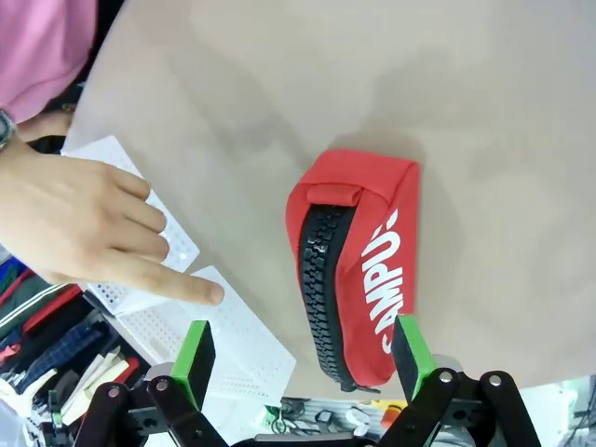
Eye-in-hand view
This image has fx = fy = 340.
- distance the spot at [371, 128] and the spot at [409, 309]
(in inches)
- I'd say 6.6 inches.
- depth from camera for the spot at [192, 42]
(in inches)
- Roughly 9.9 inches from the viewpoint.
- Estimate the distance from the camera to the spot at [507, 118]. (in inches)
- The depth is 7.1 inches.
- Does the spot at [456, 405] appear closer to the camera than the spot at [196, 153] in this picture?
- yes
